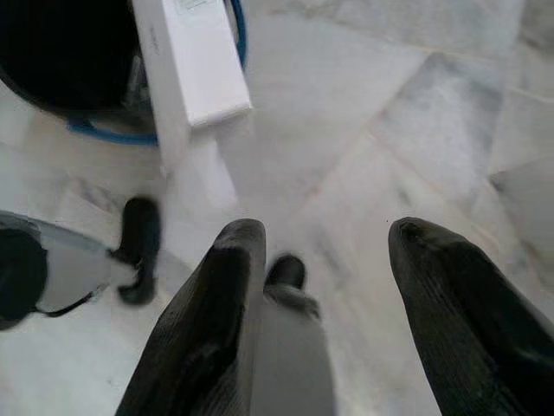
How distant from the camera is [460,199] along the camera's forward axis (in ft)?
2.014

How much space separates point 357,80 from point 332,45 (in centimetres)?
8.0

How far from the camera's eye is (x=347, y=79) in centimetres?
63.2

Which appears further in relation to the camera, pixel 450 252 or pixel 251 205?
pixel 251 205

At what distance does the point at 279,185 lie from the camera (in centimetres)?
63.3

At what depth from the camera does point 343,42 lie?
633 mm

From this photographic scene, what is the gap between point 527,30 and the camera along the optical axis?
2.054 feet

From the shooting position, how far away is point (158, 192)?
64.7 cm

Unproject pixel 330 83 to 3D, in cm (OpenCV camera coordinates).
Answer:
(11.0, -21.3, 63.5)

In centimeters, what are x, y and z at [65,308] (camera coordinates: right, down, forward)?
(-22.6, 12.1, 37.7)

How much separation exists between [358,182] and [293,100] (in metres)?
0.194

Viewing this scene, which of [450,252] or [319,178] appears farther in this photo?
[319,178]

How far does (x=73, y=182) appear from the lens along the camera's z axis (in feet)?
2.159

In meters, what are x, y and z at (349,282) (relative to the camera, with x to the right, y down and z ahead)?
(0.141, 0.149, 0.613)

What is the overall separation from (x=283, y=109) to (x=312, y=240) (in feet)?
0.809

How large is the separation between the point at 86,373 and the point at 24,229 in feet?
1.550

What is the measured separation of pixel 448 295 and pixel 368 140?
0.587m

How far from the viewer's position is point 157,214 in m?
0.638

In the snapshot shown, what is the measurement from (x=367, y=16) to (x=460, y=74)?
206mm

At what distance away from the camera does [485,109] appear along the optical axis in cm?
62.3

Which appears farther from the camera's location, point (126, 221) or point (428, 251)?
point (126, 221)
